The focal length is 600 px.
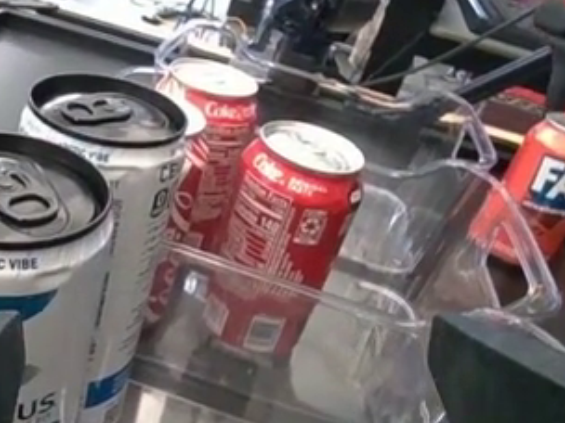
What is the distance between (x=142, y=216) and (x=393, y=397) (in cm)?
18.6

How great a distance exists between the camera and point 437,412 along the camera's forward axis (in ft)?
1.06

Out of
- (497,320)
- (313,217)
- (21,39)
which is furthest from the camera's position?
(21,39)

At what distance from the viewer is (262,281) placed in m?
0.28

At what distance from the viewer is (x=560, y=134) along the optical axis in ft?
1.70

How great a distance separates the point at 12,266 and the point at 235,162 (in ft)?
0.74

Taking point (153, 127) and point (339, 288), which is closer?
point (153, 127)

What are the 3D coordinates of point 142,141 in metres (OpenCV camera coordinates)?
(-0.044, -0.022, 0.186)

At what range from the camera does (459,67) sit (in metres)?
1.23

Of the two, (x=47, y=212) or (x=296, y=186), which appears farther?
(x=296, y=186)

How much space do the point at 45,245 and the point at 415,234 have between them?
1.185 ft

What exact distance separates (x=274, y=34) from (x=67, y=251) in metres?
0.64

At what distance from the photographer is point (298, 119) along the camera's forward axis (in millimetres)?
699

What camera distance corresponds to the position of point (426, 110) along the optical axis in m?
0.76

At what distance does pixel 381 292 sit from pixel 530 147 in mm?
189

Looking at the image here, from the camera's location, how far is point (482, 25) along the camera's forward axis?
120.3 centimetres

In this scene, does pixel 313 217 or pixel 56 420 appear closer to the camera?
pixel 56 420

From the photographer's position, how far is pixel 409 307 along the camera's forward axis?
1.458ft

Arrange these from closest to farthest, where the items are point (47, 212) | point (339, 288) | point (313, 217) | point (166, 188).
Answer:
point (47, 212) → point (166, 188) → point (313, 217) → point (339, 288)

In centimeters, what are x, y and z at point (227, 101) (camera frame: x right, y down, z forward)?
(-3.2, -6.1, 33.7)

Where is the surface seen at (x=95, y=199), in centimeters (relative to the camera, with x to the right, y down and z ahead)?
(-4.9, -0.3, 15.1)

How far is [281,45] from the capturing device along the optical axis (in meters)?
0.72

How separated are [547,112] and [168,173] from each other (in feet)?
1.50
